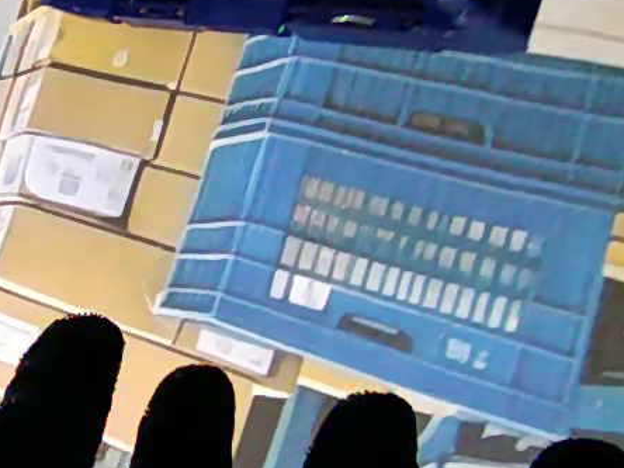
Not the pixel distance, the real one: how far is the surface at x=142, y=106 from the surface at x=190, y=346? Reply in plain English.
Straight-line distance, the surface at x=142, y=106 to the surface at x=190, y=346: 13.9 centimeters.

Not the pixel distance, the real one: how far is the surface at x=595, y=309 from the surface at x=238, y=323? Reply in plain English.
Straight-line distance, the surface at x=595, y=309 to the surface at x=238, y=323: 16.1 centimeters.

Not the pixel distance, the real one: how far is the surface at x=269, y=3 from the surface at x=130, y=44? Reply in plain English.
Straight-line distance, the surface at x=269, y=3 to the surface at x=130, y=44: 14.1 centimeters.

